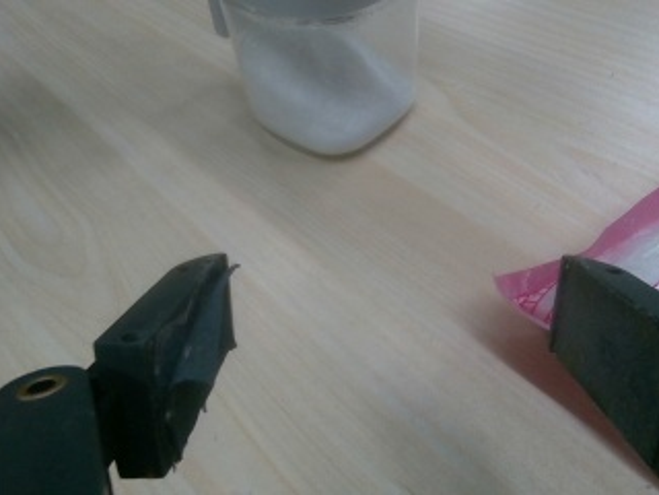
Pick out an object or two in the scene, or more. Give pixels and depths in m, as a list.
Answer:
- jug (326,71): 0.183 m

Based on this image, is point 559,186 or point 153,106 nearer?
point 559,186

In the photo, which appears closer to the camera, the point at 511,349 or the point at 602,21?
the point at 511,349

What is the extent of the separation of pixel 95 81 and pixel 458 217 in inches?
8.95

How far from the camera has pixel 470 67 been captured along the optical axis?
247mm

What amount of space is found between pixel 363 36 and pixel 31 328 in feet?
0.550

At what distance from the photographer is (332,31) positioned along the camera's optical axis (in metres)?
0.166

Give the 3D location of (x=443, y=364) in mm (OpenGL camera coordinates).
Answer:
(39, -39, -149)

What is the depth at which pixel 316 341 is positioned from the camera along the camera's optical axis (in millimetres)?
158

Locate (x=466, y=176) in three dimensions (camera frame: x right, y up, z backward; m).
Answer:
(0.062, 0.032, -0.198)

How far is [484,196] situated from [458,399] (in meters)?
0.089

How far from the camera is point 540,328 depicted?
0.153 meters

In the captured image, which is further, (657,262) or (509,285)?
(509,285)

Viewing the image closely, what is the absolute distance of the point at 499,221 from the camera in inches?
7.14

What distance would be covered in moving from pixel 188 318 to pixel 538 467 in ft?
0.369

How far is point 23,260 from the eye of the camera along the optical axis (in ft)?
0.627

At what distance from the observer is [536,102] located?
0.737 feet

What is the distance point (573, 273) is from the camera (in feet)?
0.265
